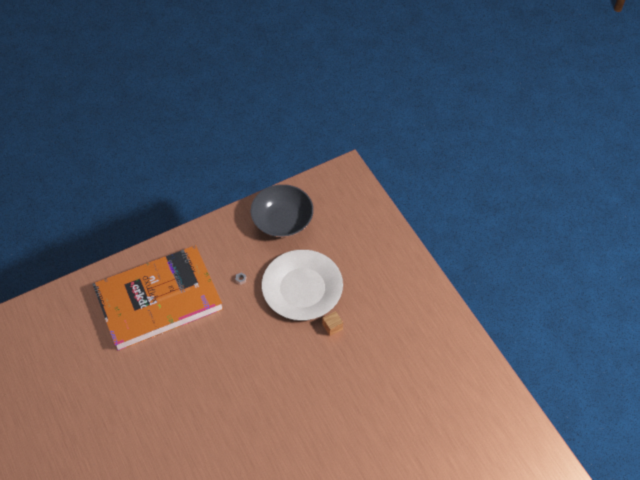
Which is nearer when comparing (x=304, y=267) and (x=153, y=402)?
(x=153, y=402)

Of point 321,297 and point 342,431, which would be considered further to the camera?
point 321,297

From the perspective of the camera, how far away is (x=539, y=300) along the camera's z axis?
2470 mm

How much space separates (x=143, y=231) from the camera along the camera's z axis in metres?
2.588

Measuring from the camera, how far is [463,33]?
3.007 m

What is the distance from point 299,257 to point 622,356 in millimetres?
1047

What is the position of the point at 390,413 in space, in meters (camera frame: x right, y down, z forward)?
(0.127, 0.312, 1.640)

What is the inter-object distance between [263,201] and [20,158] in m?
1.172

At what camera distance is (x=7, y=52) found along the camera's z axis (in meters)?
2.960

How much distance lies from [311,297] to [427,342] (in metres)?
0.238

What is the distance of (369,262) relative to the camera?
1.811 metres

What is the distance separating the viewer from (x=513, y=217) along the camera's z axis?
2615mm

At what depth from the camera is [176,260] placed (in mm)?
1786

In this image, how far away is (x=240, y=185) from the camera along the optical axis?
2675mm

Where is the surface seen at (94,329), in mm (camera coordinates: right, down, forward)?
(-428, 170, 1730)

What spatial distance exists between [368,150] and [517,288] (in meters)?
0.617

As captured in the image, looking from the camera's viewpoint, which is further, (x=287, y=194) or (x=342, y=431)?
(x=287, y=194)
